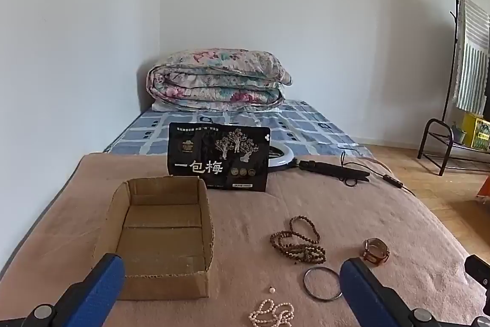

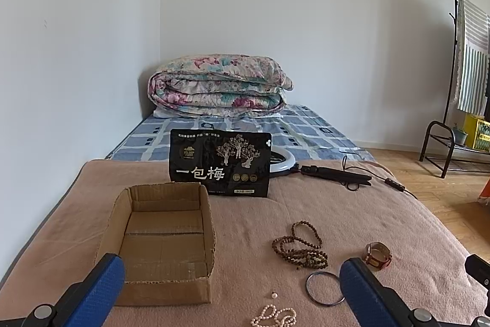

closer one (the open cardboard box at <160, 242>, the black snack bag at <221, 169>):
The open cardboard box.
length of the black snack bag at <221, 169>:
0.236m.
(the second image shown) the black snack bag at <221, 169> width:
0.149m.
